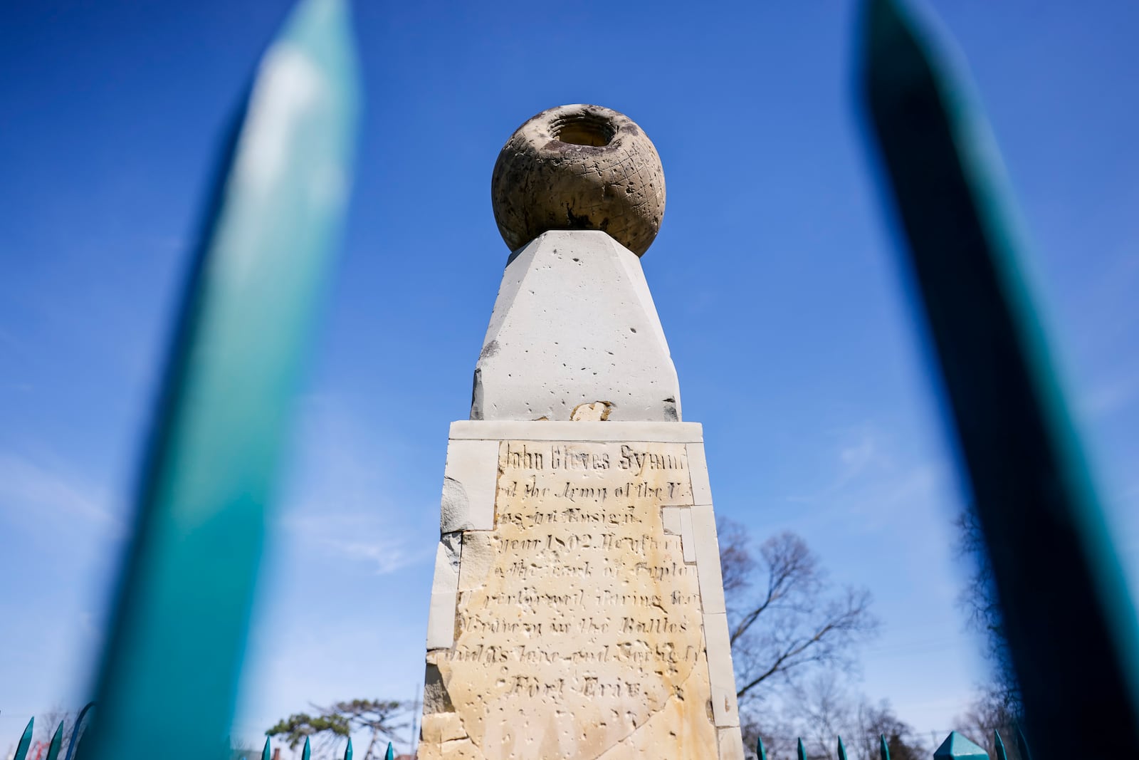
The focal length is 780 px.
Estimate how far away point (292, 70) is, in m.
0.79
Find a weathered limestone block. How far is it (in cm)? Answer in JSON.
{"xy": [575, 338], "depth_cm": 169.8}
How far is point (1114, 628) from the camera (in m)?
0.53
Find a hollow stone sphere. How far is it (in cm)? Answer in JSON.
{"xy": [578, 178], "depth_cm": 182.0}
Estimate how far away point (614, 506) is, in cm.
148.4
